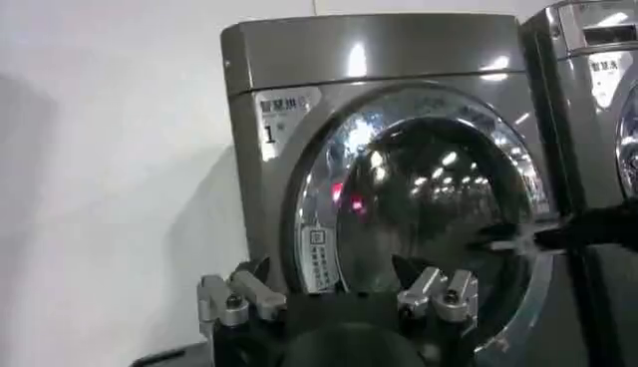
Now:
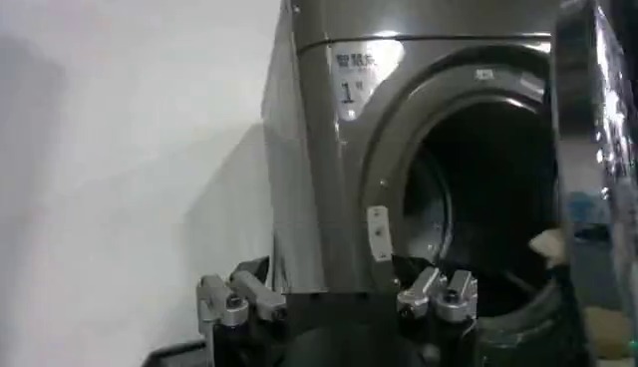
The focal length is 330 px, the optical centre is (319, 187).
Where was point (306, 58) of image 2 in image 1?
[235, 105]
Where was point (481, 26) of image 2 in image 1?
[395, 68]
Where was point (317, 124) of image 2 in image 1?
[245, 161]
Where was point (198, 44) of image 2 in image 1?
[178, 72]
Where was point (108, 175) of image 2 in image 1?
[96, 195]
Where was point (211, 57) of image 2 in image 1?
[190, 83]
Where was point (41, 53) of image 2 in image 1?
[35, 87]
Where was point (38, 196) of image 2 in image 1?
[33, 217]
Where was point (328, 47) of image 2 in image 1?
[253, 95]
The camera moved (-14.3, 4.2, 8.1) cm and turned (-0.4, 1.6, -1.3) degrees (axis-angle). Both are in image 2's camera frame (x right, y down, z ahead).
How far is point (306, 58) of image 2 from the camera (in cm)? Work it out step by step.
In image 1: (235, 105)
Lens distortion: small
Corrected for the turn = (235, 105) rotated by (0.4, -1.6, 1.3) degrees = (227, 100)
Disparity in x = 227 - 306 = -79 px
Pixels from centre = 227 - 319 = -92 px
Depth = (focal length · move right - pixels from centre · move ahead) / disparity = (330 · (-14.3) - (-92) · 8.1) / (-79) = (-4719 - (-745.2)) / (-79) = -3973.8 / (-79) = 50.3 cm
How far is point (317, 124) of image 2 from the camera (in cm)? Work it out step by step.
In image 1: (245, 161)
Lens distortion: small
Corrected for the turn = (245, 161) rotated by (0.4, -1.6, 1.3) degrees = (236, 157)
Disparity in x = 236 - 317 = -81 px
Pixels from centre = 236 - 319 = -83 px
Depth = (focal length · move right - pixels from centre · move ahead) / disparity = (330 · (-14.3) - (-83) · 8.1) / (-81) = (-4719 - (-672.3)) / (-81) = -4046.7 / (-81) = 50.0 cm
